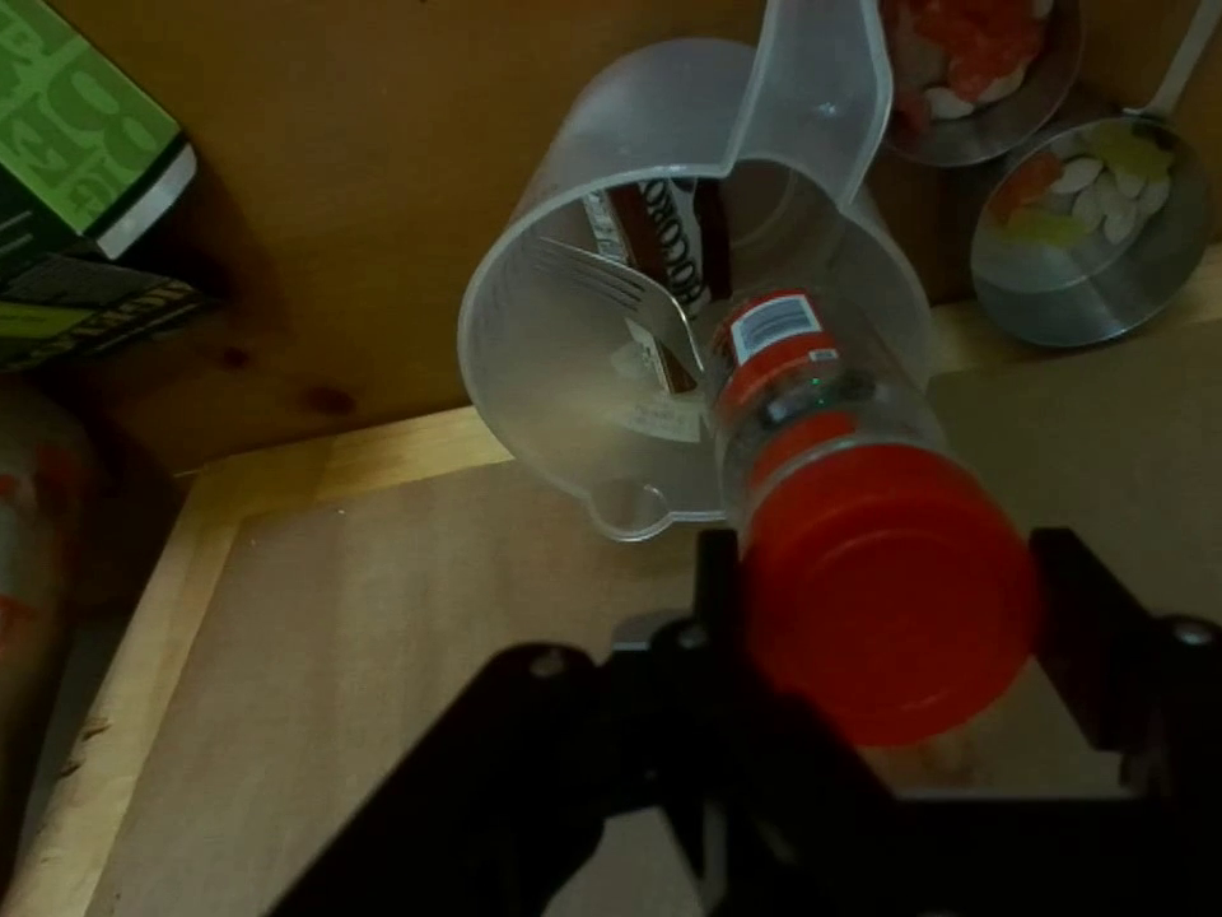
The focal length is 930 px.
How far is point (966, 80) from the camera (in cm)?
32.8
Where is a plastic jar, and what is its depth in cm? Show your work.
Pixel: (891, 600)
Opposite edges: (741, 533), (985, 492)
Size in the image = √((985 − 741)² + (533 − 492)²) = 247 px
Actual size ≈ 4.1 cm
Distance from the camera = focal length × actual size / size in the image = 930 × 4.1 / 247 = 15.4 cm
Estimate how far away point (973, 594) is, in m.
0.150
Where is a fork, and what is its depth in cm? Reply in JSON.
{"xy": [568, 263], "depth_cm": 31.8}
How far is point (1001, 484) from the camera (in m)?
0.336
